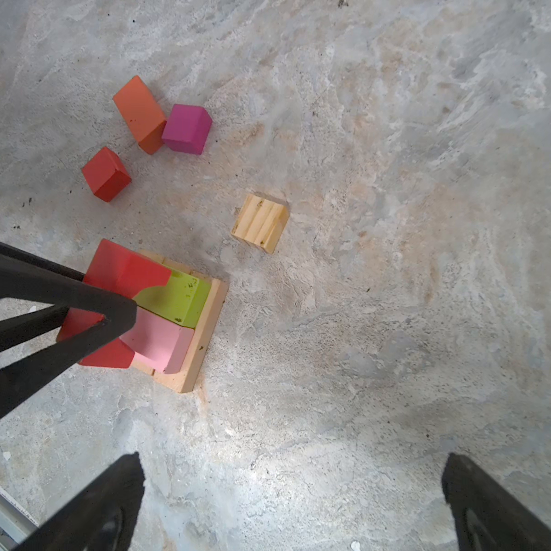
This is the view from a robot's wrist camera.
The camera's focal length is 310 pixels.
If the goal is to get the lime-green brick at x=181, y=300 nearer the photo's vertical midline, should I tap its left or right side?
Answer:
left
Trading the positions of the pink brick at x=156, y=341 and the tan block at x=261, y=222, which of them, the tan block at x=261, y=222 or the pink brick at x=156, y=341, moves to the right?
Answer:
the pink brick
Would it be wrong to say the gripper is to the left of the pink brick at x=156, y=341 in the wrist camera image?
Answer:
yes
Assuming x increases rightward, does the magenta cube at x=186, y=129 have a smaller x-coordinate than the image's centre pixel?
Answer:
yes
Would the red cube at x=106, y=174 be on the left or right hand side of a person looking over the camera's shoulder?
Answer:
left
